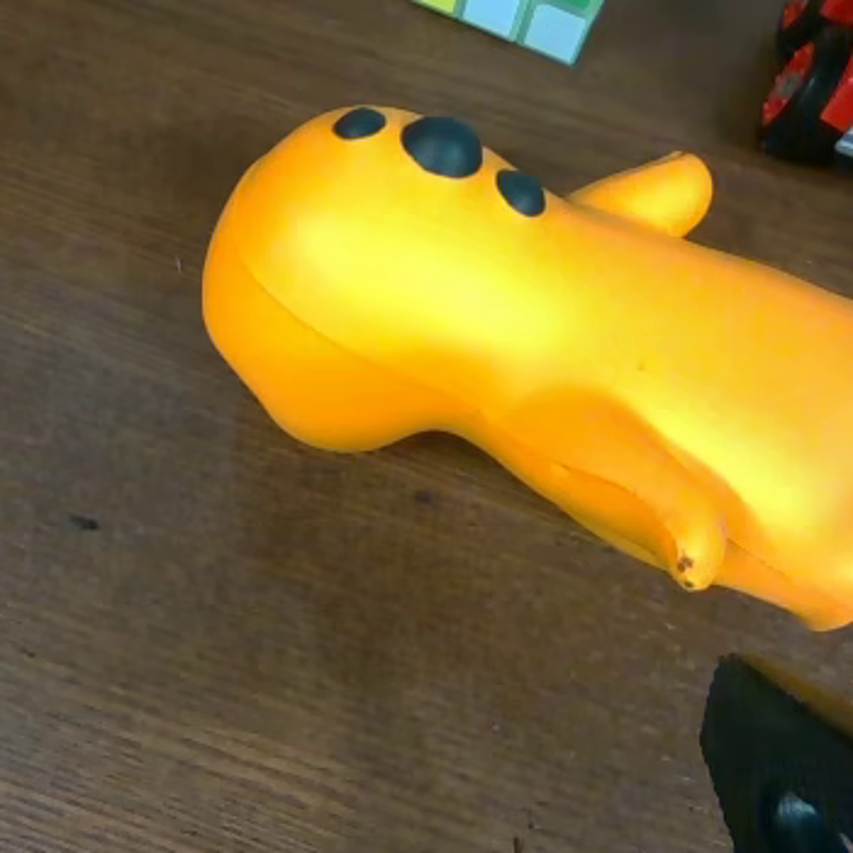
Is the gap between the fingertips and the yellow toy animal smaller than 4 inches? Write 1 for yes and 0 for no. 1
